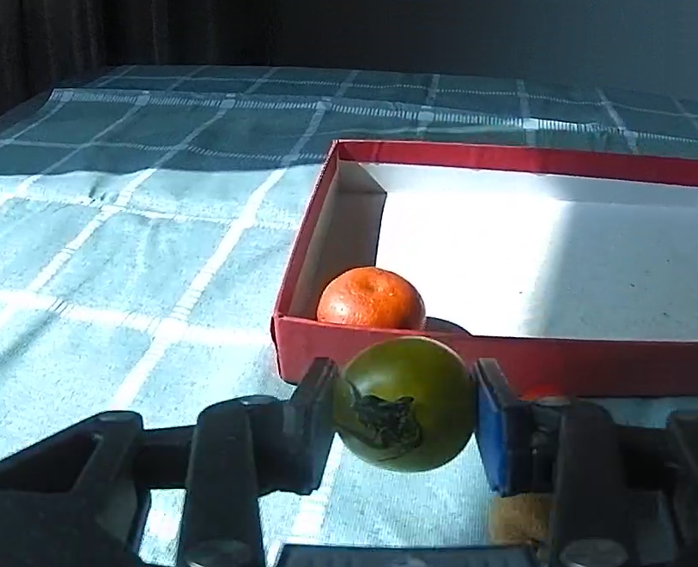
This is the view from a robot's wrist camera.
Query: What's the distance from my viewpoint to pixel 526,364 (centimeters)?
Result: 24.0 cm
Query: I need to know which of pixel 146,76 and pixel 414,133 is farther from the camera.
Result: pixel 146,76
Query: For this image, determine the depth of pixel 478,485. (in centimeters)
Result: 21.9 cm
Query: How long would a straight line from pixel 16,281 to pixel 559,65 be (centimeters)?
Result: 110.4 cm
